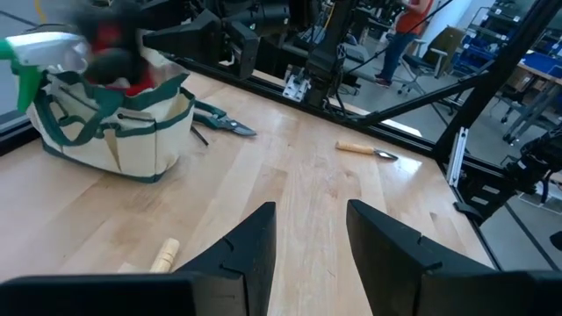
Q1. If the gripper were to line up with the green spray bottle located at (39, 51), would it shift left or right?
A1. Left

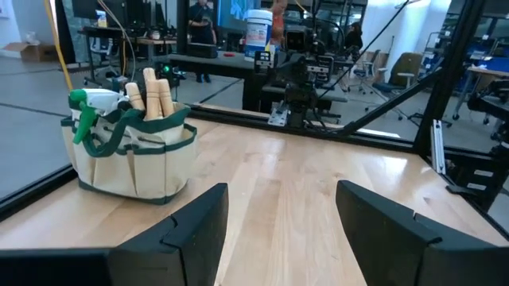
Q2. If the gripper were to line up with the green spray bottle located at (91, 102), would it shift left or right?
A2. Left

